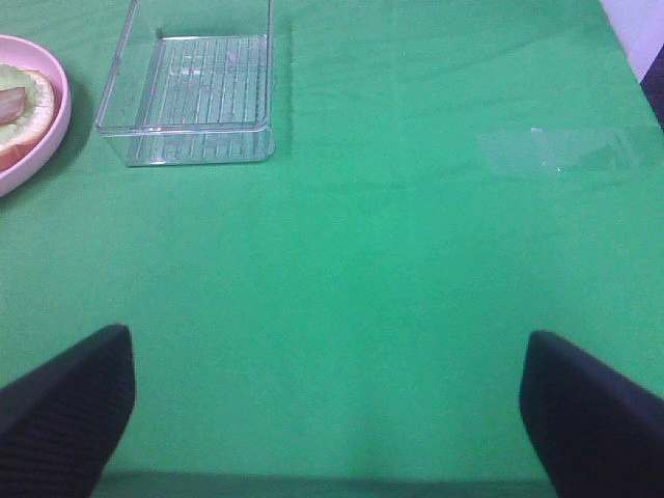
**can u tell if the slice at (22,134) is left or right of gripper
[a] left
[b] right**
[a]

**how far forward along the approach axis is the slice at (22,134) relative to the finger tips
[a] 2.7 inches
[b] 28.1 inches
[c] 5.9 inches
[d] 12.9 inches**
[d]

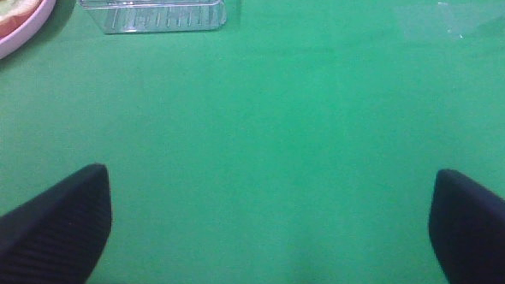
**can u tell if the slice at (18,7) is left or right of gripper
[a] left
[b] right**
[a]

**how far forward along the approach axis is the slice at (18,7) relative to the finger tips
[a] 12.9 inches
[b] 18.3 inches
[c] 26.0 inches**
[a]

